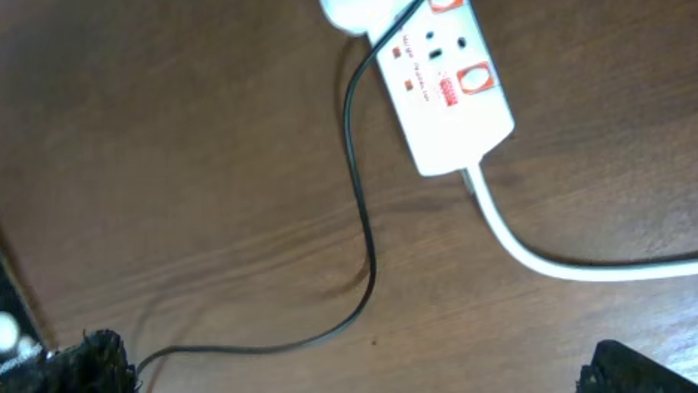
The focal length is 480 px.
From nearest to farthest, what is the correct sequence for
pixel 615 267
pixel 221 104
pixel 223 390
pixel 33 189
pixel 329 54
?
pixel 615 267, pixel 329 54, pixel 221 104, pixel 223 390, pixel 33 189

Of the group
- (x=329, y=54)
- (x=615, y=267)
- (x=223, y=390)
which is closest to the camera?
(x=615, y=267)

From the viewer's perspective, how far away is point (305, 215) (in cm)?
36.1

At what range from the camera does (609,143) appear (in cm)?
30.2

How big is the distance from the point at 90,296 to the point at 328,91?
274mm

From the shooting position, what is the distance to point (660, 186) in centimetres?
29.7

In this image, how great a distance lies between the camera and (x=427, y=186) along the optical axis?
1.099ft

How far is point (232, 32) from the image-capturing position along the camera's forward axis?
14.25 inches

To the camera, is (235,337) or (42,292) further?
(42,292)

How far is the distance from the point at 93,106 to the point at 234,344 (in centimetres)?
22.8

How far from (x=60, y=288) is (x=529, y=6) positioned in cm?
44.0

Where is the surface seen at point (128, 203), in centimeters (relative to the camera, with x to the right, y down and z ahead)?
(-18.1, 0.5, 40.2)

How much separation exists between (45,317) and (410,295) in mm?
329

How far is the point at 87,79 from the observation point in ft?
1.316

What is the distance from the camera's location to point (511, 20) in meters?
0.309

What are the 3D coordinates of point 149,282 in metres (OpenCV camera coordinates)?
(-0.164, 0.070, 0.404)

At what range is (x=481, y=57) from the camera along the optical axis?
0.295 metres

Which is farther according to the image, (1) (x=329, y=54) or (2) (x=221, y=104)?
(2) (x=221, y=104)

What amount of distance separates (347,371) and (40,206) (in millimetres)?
301

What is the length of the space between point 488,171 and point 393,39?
10.8 centimetres

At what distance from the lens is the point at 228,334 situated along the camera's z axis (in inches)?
15.31

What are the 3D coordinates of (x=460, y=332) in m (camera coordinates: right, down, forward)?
(0.079, 0.095, 0.340)

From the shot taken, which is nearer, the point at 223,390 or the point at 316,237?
the point at 316,237
